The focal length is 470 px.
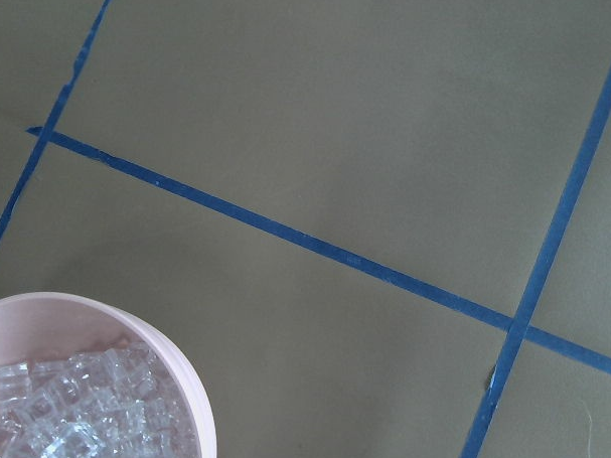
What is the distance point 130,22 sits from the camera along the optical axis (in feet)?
1.30

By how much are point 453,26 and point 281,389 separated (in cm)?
29.9

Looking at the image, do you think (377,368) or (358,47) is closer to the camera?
(377,368)

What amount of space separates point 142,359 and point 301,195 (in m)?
0.16

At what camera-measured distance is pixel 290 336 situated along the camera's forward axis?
1.115 ft

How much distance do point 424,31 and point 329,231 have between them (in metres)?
0.17

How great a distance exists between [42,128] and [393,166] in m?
0.29

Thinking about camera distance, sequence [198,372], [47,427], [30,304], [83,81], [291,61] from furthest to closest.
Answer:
[83,81], [291,61], [198,372], [47,427], [30,304]

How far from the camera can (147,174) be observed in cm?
37.4

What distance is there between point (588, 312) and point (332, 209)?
0.19 meters

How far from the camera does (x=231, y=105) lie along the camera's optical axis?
0.37 metres

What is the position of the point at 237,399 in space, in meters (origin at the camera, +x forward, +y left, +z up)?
(0.340, 0.050, -0.124)

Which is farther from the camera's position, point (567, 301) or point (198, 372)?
point (198, 372)

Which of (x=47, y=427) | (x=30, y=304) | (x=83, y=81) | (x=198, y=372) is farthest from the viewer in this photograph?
(x=83, y=81)

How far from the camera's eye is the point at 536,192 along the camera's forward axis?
0.33 metres

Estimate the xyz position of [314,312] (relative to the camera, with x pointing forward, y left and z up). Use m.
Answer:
(0.339, -0.007, -0.061)

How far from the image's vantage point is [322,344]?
33.6cm

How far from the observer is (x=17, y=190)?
39.1 cm

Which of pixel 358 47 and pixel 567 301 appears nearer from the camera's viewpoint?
pixel 567 301

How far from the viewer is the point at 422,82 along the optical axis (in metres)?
0.35

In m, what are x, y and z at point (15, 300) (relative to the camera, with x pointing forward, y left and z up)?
(0.272, 0.169, -0.042)

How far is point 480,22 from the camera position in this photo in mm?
349

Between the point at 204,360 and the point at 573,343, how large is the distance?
0.847ft
